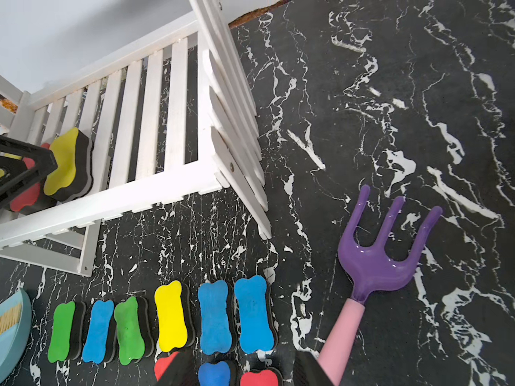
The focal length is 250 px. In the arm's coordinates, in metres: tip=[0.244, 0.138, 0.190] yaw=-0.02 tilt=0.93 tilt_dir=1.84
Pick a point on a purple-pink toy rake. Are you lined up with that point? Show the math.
Purple-pink toy rake: at (379, 259)
Going straight down, the gripper lands at: (308, 349)
Error right in the image ≈ 0.077 m
Error up in the image ≈ 0.078 m
Image right, in the arm's axes = (cos(yaw), sin(yaw)) = (cos(-0.02), sin(-0.02)) = (1.000, -0.020)
Image up, in the arm's axes = (-sin(yaw), cos(yaw)) = (0.020, 1.000)
Move = error right × image right + error up × image up = 0.077 × (1.000, -0.020) + 0.078 × (0.020, 1.000) = (0.079, 0.076) m
Goal = tip + move = (0.244, 0.138) + (0.079, 0.076) = (0.323, 0.214) m
Distance to move = √(0.079² + 0.076²) = 0.110 m
Lined up (within 0.02 m)? 0.110 ≥ 0.02, so no
